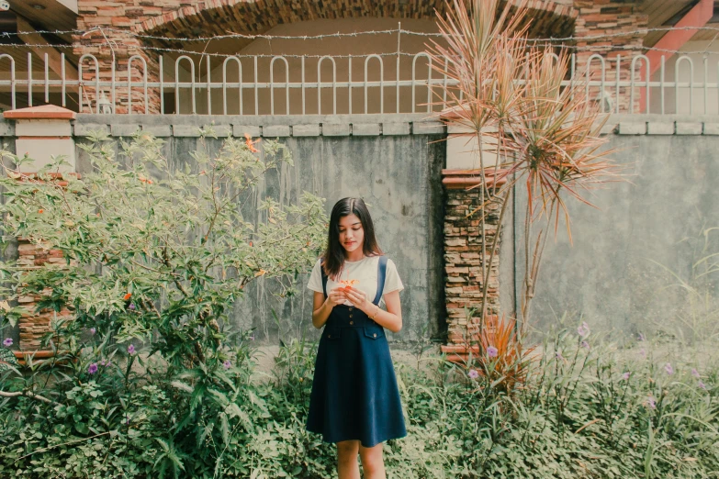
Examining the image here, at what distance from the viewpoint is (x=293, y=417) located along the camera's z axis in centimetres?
318

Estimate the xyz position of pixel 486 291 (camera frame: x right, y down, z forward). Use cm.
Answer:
(98, 40, 344)

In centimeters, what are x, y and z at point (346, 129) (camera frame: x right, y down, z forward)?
(-12, -100, 404)

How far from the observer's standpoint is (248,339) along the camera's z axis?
3.68 meters

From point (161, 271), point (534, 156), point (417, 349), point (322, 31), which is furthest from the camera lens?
point (322, 31)

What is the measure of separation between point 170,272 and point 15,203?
2.93 feet

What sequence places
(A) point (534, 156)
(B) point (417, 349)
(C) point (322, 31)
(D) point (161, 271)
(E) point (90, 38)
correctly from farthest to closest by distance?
(C) point (322, 31) → (E) point (90, 38) → (B) point (417, 349) → (A) point (534, 156) → (D) point (161, 271)

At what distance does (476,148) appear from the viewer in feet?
12.8

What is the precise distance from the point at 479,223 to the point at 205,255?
2.30 m

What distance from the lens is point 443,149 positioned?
400 centimetres

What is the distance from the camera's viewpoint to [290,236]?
3.23m

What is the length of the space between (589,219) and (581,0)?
480cm

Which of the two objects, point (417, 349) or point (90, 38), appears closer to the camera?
point (417, 349)

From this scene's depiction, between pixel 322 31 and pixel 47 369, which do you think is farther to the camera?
pixel 322 31

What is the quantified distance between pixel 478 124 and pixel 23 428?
3849 millimetres

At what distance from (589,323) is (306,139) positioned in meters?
3.12

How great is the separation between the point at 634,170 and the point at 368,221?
313cm

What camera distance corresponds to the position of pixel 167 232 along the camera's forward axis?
2598 mm

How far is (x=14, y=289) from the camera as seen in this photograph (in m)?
2.75

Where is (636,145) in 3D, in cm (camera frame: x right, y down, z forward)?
(259, -88, 414)

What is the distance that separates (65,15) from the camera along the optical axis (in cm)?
723

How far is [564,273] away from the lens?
4121 millimetres

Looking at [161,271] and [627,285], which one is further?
[627,285]
